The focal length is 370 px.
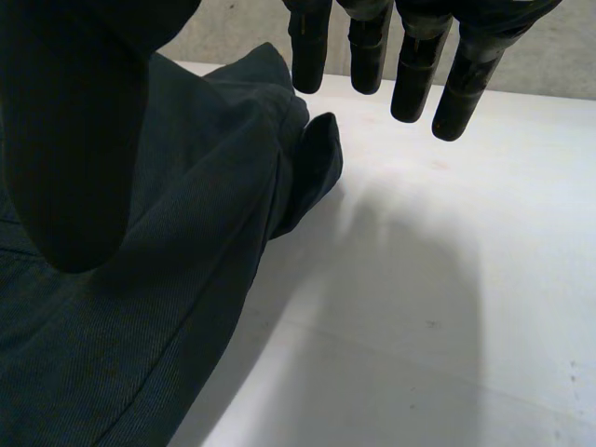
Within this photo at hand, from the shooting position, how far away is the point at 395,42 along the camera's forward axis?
22.50 inches

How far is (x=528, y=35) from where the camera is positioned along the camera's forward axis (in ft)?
1.653

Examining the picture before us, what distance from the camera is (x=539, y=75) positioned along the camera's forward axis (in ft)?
1.706

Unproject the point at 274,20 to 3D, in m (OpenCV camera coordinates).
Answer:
(-0.036, -0.347, 0.632)

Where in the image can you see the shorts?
(141, 308)

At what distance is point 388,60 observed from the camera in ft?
1.931

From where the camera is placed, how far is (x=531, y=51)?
1.674ft

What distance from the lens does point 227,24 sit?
670 mm

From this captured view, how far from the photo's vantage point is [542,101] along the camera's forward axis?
50.9 centimetres

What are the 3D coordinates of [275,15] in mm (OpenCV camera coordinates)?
(-34, -353, 628)

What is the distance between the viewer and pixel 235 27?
2.189 ft
